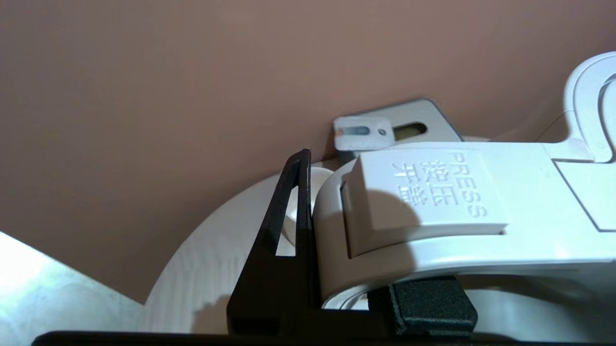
distance from the surface at (370, 27) to the surface at (288, 128) (inches)	7.1
distance from the surface at (509, 53) to the surface at (42, 114) (inches)	26.4
distance from the surface at (215, 105) to the surface at (28, 227) (inches)	13.8
the surface at (370, 27) vs the surface at (509, 53) nearer	surface at (370, 27)
